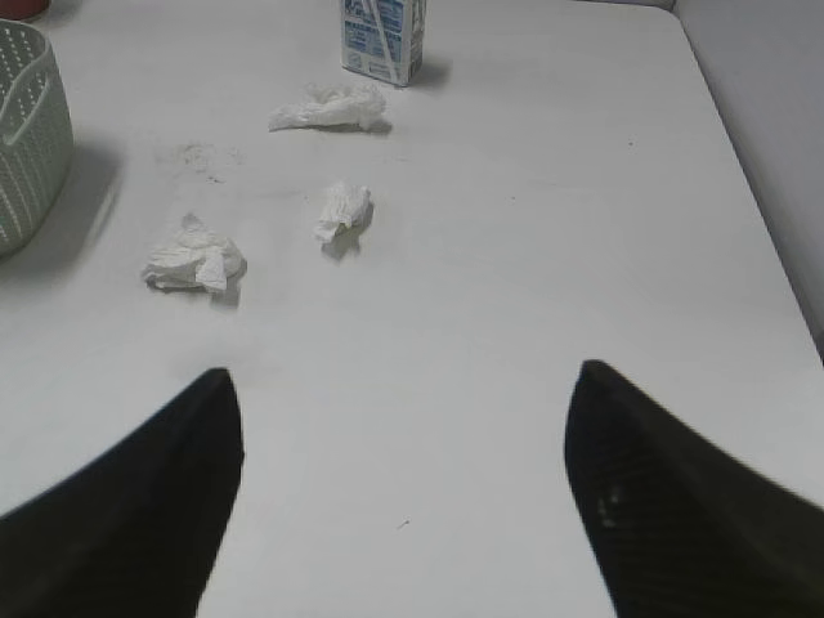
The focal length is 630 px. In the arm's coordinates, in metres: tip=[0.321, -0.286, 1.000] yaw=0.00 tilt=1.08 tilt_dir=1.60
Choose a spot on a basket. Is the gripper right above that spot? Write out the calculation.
Basket: at (31, 155)
Spot straight below the gripper: below the picture
Gap right in the picture ≈ -0.235 m
Gap up in the picture ≈ 0.255 m
Picture right, in the arm's axes = (cos(yaw), sin(yaw)) = (cos(0.00), sin(0.00)) = (1.000, 0.000)
Picture up, in the arm's axes = (-sin(yaw), cos(yaw)) = (0.000, 1.000)
Move = gap right × picture right + gap up × picture up = -0.235 × (1.000, 0.000) + 0.255 × (0.000, 1.000) = (-0.235, 0.255) m
New position = tip + move = (0.321, -0.286) + (-0.235, 0.255) = (0.086, -0.031) m
Length of the move = √((-0.235)² + 0.255²) = 0.347 m
Lined up (within 0.02 m)? 0.347 ≥ 0.02, so no
